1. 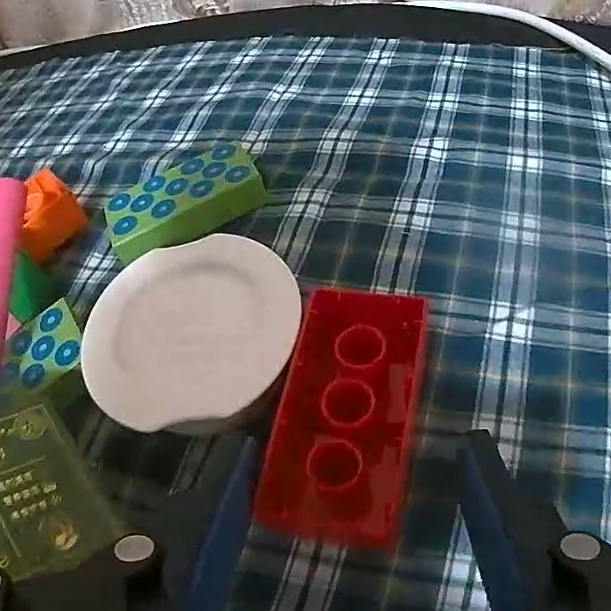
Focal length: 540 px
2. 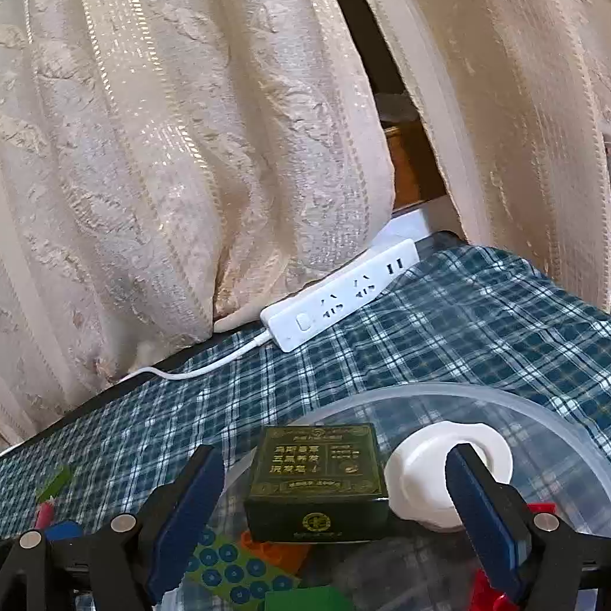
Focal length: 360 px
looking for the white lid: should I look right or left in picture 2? right
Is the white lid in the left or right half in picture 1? left
